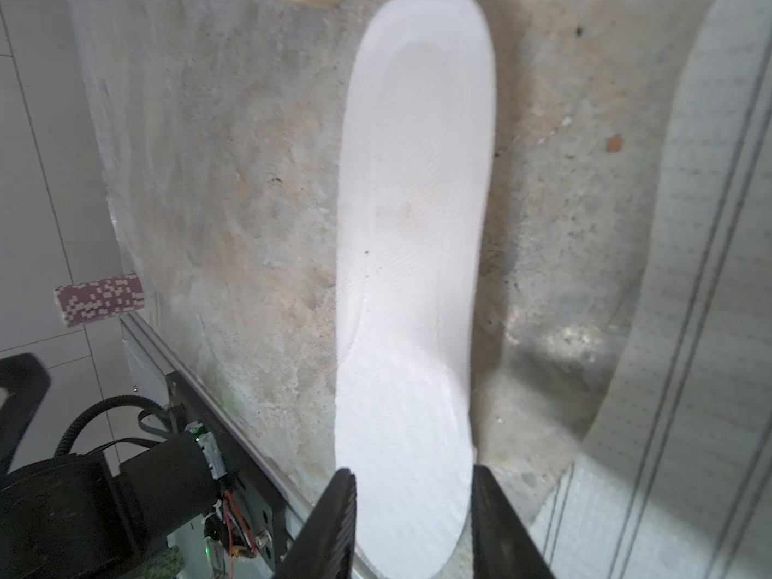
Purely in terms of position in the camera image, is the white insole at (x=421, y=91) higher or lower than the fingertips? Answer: The white insole at (x=421, y=91) is higher in the camera image.
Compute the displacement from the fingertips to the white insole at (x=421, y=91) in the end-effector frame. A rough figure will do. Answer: 0 inches to the right, 3 inches up and 2 inches forward in the gripper frame.
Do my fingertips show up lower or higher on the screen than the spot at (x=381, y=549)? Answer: The fingertips are higher in the image.
